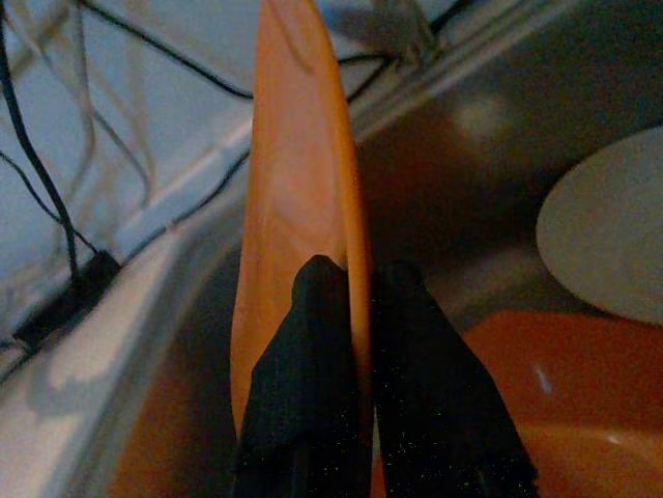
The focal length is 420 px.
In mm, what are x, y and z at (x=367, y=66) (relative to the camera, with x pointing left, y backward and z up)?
(-31, -346, 151)

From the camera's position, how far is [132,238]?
457 mm

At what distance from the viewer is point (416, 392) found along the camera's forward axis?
62mm

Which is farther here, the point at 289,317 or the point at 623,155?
the point at 623,155

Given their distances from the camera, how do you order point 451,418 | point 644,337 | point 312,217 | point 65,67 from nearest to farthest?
point 451,418, point 312,217, point 644,337, point 65,67

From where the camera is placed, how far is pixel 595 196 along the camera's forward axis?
0.29m

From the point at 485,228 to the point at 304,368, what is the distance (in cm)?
31.4

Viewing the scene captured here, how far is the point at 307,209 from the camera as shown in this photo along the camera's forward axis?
0.15m

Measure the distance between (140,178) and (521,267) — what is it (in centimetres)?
37.2

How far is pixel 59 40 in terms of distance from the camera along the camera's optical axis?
33.5 cm

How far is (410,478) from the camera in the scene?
2.40 inches

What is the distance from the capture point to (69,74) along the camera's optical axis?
35.1 cm

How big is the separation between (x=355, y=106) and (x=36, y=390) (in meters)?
0.38

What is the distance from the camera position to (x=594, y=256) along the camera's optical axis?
0.28 m

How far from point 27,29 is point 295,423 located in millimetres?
410

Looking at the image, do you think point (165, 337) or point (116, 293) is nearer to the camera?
point (165, 337)

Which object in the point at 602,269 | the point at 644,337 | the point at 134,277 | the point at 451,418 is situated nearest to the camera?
the point at 451,418

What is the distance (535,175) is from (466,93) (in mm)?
88

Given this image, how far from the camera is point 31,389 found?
38.6 cm

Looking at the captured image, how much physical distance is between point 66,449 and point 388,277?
0.913 ft

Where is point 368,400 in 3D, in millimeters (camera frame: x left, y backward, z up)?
(-6, -70, -26)

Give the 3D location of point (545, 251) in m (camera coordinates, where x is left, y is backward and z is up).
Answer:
(-0.152, -0.291, -0.004)

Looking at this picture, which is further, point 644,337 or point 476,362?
point 644,337
